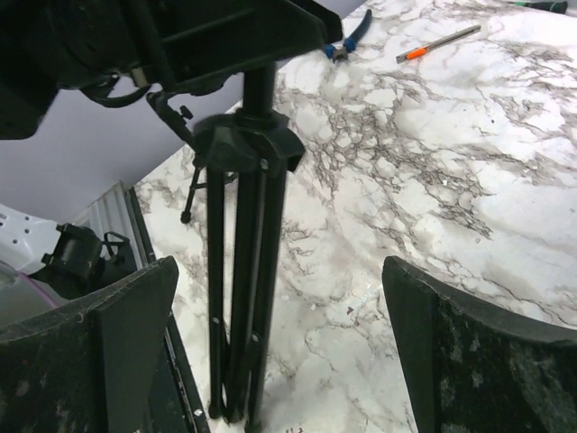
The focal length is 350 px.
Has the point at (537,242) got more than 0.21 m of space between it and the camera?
Yep
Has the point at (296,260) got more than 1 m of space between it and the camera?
Nope
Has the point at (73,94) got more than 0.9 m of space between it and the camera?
Nope
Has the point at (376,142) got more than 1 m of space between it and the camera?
Nope
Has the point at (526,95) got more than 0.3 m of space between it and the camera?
Yep
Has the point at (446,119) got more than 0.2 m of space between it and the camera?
Yep
